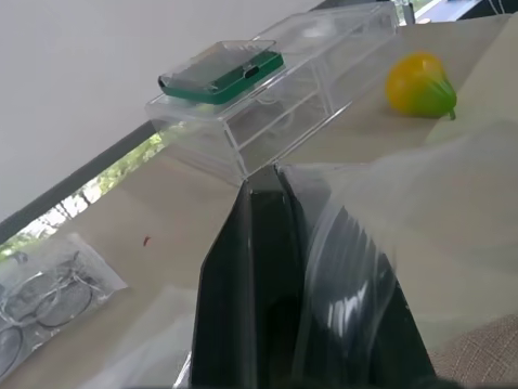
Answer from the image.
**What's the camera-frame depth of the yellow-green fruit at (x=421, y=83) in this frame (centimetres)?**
43 cm, roughly.

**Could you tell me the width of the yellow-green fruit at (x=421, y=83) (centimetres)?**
7 cm wide.

